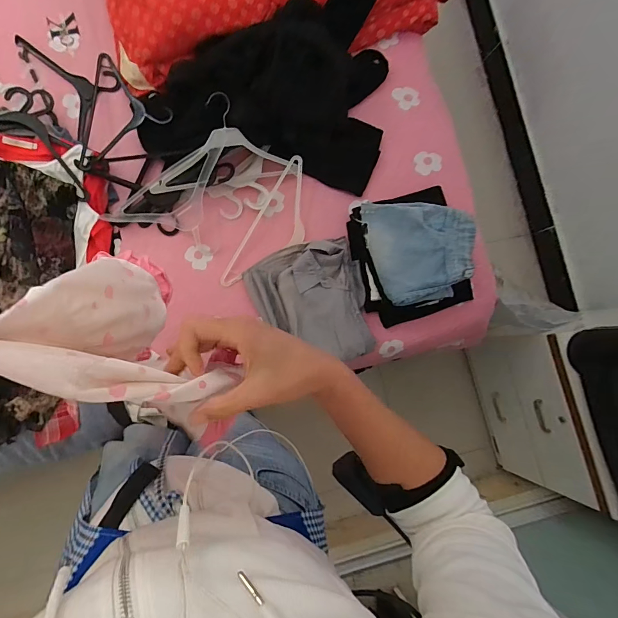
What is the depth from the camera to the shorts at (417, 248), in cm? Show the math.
Edges: (363, 235), (476, 235)
Real size across the line of sight ≈ 26.9 cm
Apparent size = 476 - 363 = 113 px
Focal length ≈ 370 px
Depth = focal length × real size / apparent size = 370 × 26.9 / 113 = 88.1 cm
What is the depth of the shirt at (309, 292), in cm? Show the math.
Edges: (311, 241), (344, 361)
Real size across the line of sight ≈ 31.5 cm
Apparent size = √((344 - 311)² + (361 - 241)²) = 124 px
Depth = focal length × real size / apparent size = 370 × 31.5 / 124 = 94.0 cm
